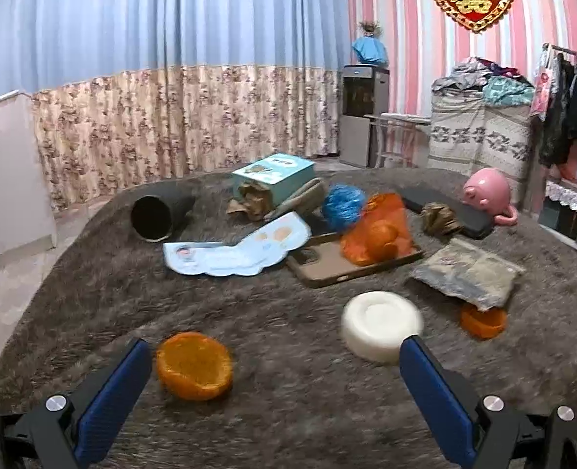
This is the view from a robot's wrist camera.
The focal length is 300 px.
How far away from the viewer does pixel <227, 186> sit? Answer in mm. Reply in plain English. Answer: About 482 millimetres.
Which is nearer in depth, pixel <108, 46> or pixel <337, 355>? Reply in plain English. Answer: Pixel <337, 355> is in front.
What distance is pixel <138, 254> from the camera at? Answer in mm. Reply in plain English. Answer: About 295 millimetres from the camera.
